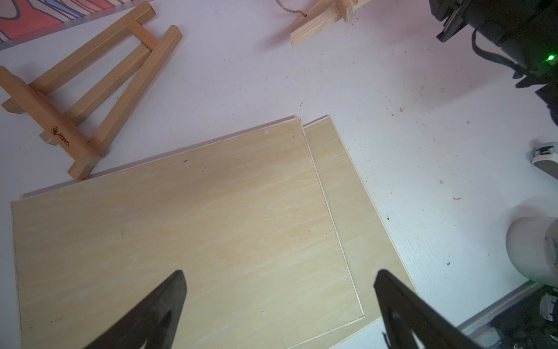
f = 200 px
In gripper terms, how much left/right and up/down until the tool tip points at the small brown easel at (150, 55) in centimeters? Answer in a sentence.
Move 21.4 centimeters to the left and 10.4 centimeters up.
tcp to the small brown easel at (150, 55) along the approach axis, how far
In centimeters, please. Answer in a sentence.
The small brown easel at (150, 55) is 30.6 centimeters ahead.
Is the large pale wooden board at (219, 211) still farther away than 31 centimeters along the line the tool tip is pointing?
no
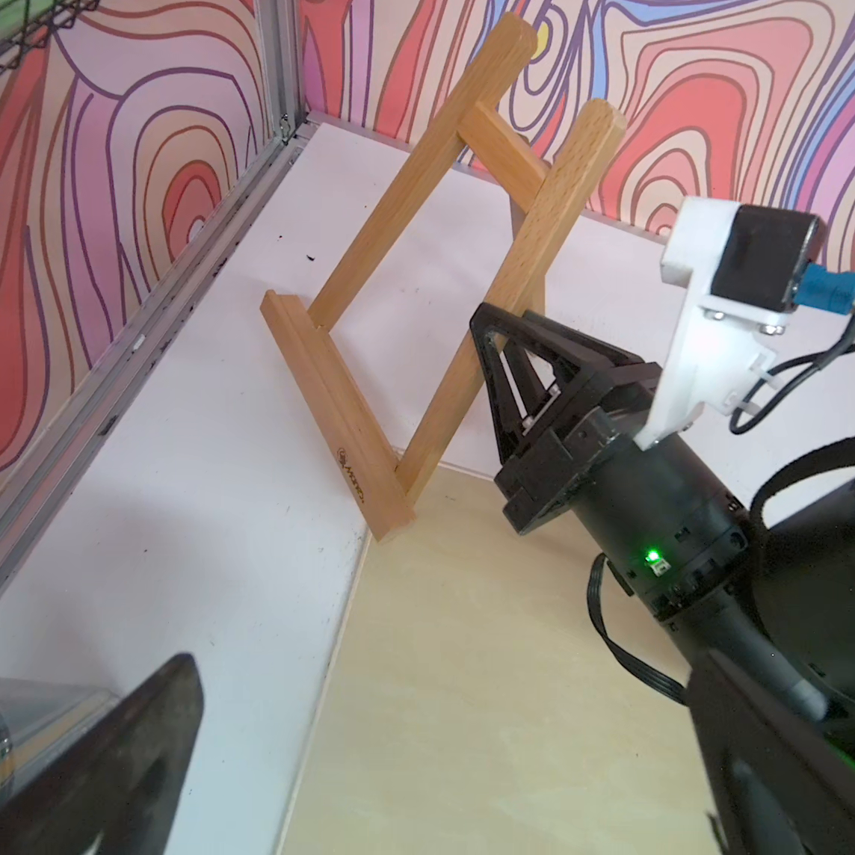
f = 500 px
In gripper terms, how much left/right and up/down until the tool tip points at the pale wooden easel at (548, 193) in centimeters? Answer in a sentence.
Move 5.2 centimeters to the right and 6.1 centimeters up.
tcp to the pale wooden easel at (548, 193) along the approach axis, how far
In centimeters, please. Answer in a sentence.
The pale wooden easel at (548, 193) is 20.3 centimeters ahead.
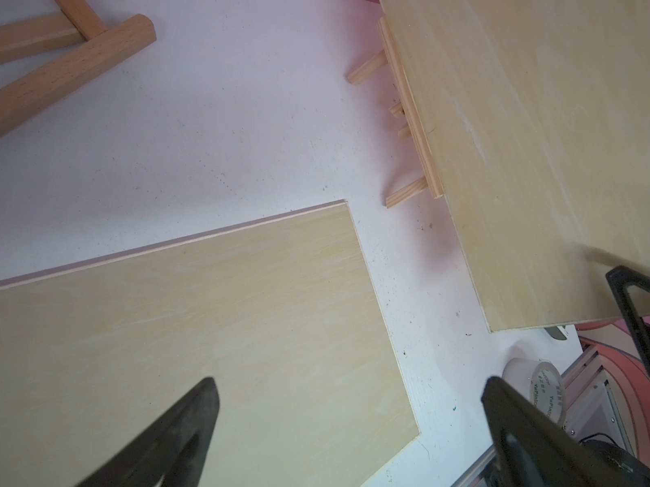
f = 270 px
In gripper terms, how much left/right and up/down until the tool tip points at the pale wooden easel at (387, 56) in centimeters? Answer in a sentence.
Move 5.2 centimeters to the right and 12.9 centimeters up.
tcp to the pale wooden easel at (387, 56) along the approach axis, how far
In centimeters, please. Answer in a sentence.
The pale wooden easel at (387, 56) is 37.3 centimeters ahead.
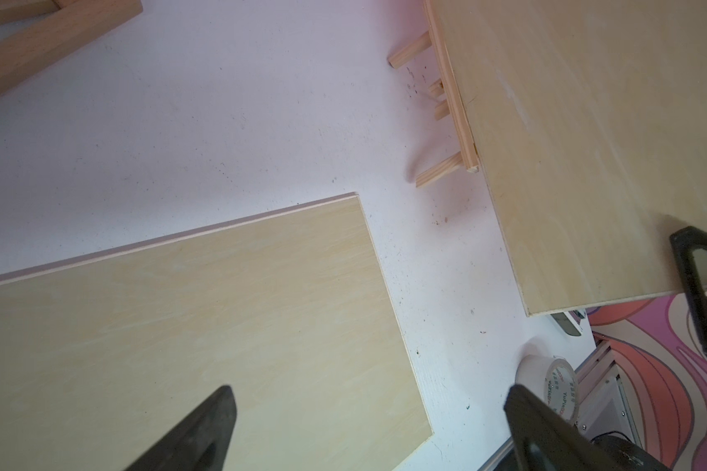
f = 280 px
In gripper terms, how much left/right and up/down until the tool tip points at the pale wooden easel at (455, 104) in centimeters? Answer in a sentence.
Move 10.4 centimeters to the right and 7.8 centimeters up.
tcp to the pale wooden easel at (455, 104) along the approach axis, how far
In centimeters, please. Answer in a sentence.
The pale wooden easel at (455, 104) is 30.8 centimeters ahead.
